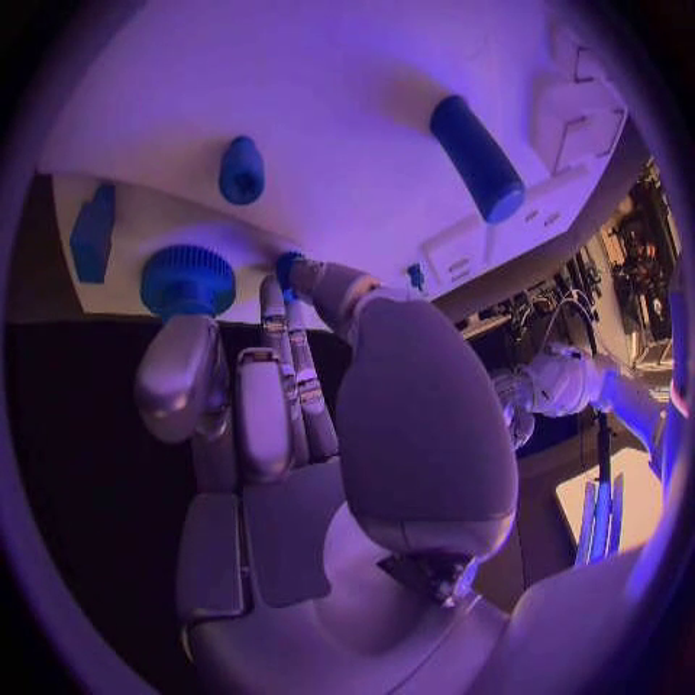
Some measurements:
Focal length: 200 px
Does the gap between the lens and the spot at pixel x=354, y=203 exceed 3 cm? Yes.
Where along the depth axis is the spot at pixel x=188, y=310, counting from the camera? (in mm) Roughly 90 mm from the viewpoint.
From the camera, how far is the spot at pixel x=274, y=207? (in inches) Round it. I'd estimate 3 in.
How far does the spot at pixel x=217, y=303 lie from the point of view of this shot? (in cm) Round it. About 11 cm from the camera.
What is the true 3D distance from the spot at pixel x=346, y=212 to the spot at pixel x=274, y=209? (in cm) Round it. My estimate is 4 cm.
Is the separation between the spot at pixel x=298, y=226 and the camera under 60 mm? No.
